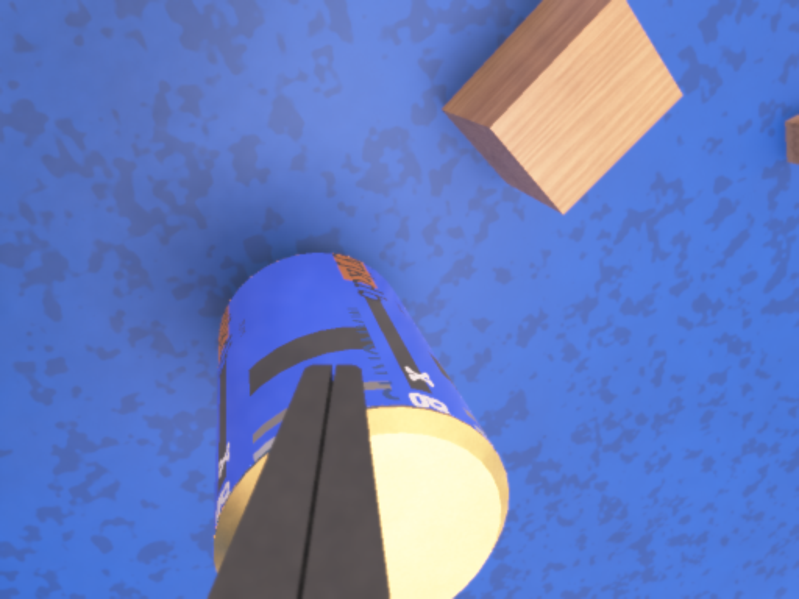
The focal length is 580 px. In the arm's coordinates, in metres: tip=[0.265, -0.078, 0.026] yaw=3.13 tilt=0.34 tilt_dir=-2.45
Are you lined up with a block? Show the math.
Block: pixel (564, 99)
Where the gripper would land: (280, 200)
Error right in the picture ~ 0.084 m
Error up in the picture ~ 0.039 m
Picture right, in the arm's axes = (cos(yaw), sin(yaw)) = (cos(3.13), sin(3.13)) = (-1.000, 0.012)
Picture up, in the arm's axes = (-sin(yaw), cos(yaw)) = (-0.012, -1.000)
Move = error right * picture right + error up * picture up = 0.084 * (-1.000, 0.012) + 0.039 * (-0.012, -1.000) = (-0.084, -0.038) m
New position = tip + move = (0.265, -0.078) + (-0.084, -0.038) = (0.181, -0.116) m
Distance to move = sqrt((-0.084)**2 + (-0.038)**2) = 0.092 m
Lined up (within 0.02 m)? 0.092 >= 0.02, so no
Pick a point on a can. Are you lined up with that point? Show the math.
Can: pixel (406, 411)
Where the gripper would land: (280, 200)
Error right in the picture ~ 0.018 m
Error up in the picture ~ -0.020 m
Picture right, in the arm's axes = (cos(yaw), sin(yaw)) = (cos(3.13), sin(3.13)) = (-1.000, 0.012)
Picture up, in the arm's axes = (-sin(yaw), cos(yaw)) = (-0.012, -1.000)
Move = error right * picture right + error up * picture up = 0.018 * (-1.000, 0.012) + (-0.020) * (-0.012, -1.000) = (-0.018, 0.020) m
New position = tip + move = (0.265, -0.078) + (-0.018, 0.020) = (0.247, -0.058) m
Distance to move = sqrt((-0.018)**2 + 0.020**2) = 0.027 m
Lined up (within 0.02 m)? 0.027 >= 0.02, so no
